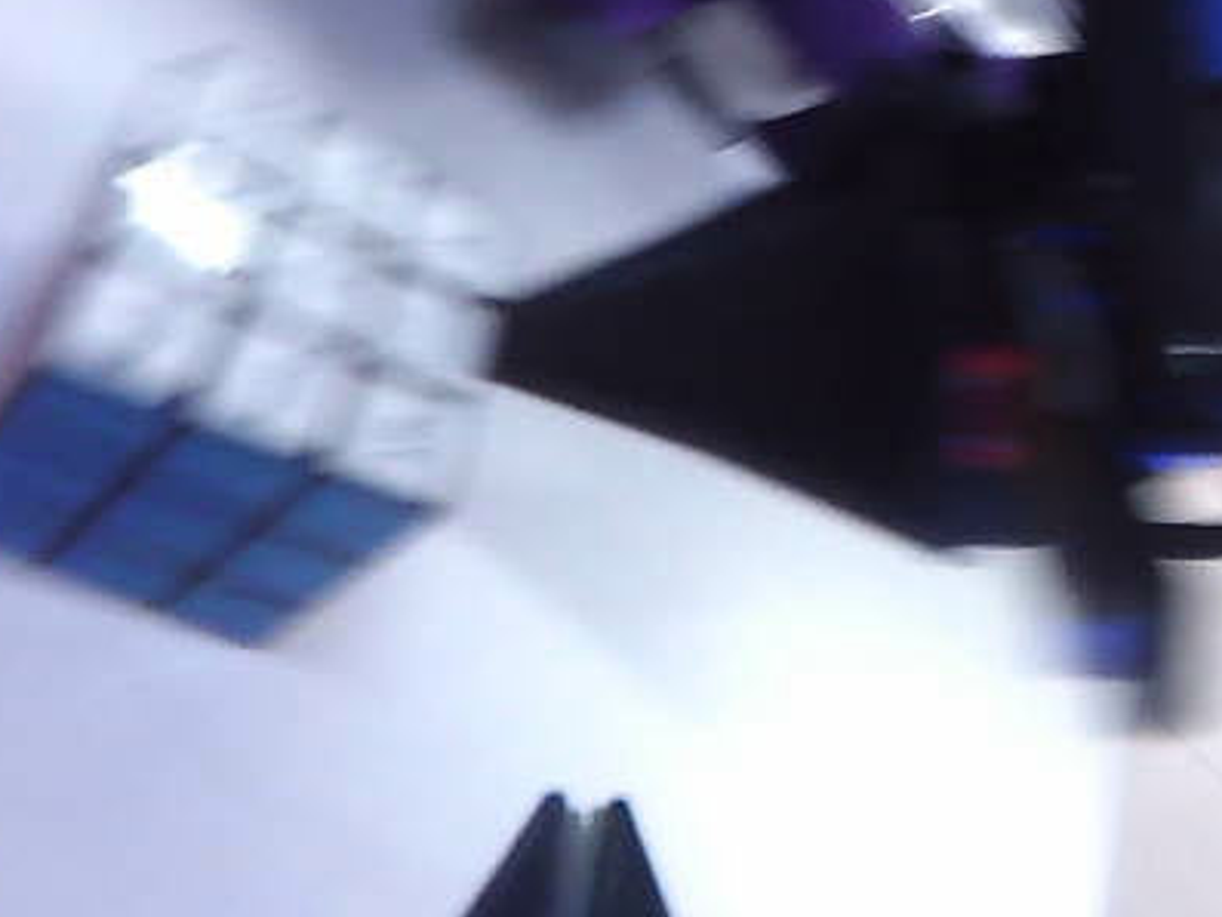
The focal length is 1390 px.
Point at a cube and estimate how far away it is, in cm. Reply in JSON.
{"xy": [229, 383], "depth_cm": 18.1}
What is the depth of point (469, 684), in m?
0.252
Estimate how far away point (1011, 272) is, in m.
0.191
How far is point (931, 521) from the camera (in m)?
0.213
